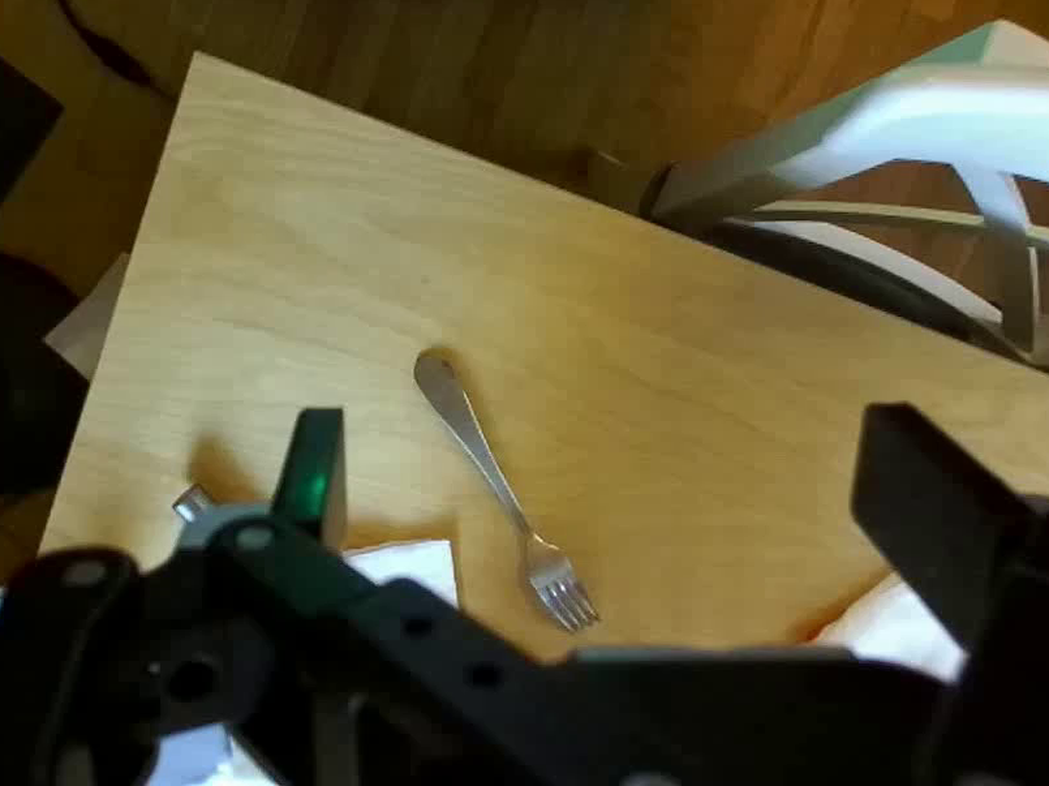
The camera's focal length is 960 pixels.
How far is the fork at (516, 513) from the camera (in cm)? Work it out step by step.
True size ≈ 20.6 cm
Edges: (426, 352), (581, 629)
Size in the image = √((581 − 426)² + (629 − 352)²) = 317 px
Distance = focal length × true size / size in the image = 960 × 20.6 / 317 = 62.4 cm
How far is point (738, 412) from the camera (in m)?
0.588
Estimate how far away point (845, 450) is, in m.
0.593
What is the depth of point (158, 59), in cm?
122.3
